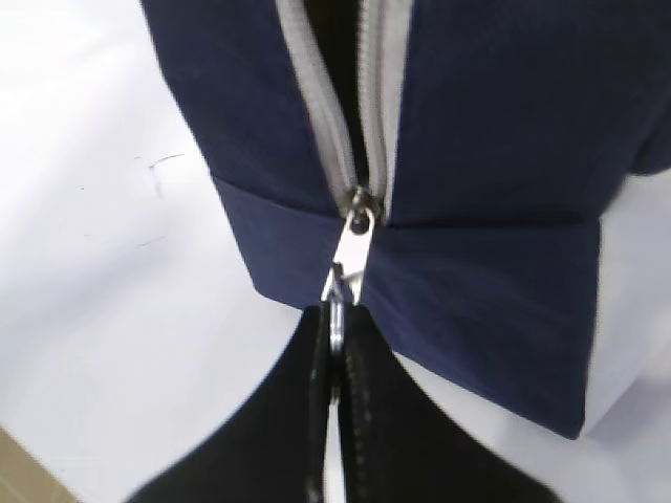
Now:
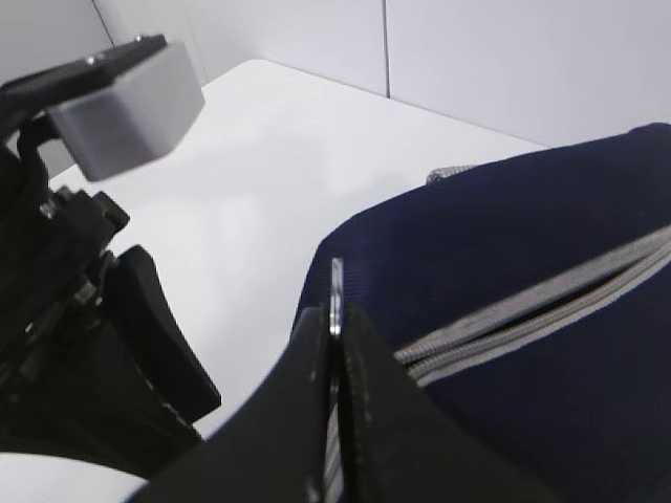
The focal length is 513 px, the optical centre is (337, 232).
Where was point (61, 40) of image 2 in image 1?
out of view
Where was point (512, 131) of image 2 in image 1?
out of view
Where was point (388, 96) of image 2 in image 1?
out of view
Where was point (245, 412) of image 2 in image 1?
on the gripper
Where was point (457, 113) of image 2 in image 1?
out of view
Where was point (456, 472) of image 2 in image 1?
on the gripper
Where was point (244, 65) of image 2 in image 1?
out of view
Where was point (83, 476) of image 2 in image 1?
out of view
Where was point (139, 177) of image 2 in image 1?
out of view
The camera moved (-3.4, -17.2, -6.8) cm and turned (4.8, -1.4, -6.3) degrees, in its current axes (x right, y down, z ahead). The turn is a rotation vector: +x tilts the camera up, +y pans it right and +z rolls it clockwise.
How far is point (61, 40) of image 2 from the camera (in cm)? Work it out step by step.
In image 1: out of view, so can't triangulate
Depth ≈ 107.1 cm
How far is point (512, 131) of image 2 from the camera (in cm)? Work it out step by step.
In image 1: out of view, so can't triangulate
Depth ≈ 60.9 cm
